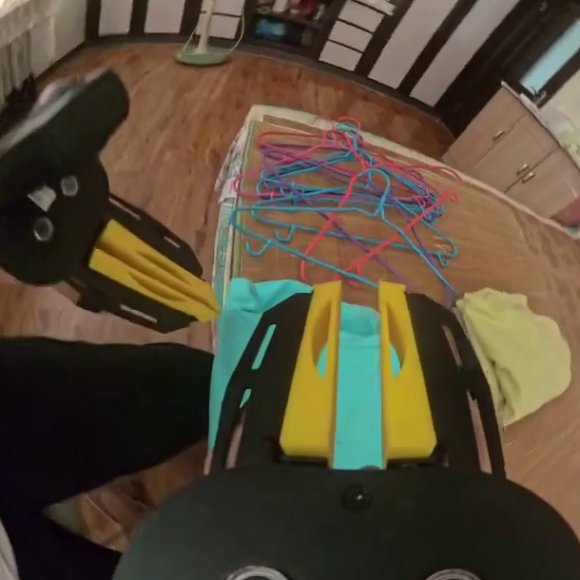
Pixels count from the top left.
From the camera, the spot at [198, 129] is more distant than the spot at [351, 296] by 90 cm.
From the camera, the spot at [423, 64] is more distant than the spot at [395, 258] by 134 cm.
From the camera, the spot at [409, 116] is more distant than the spot at [366, 389] by 184 cm.
By my estimate, the spot at [435, 374] is 7 cm from the camera.
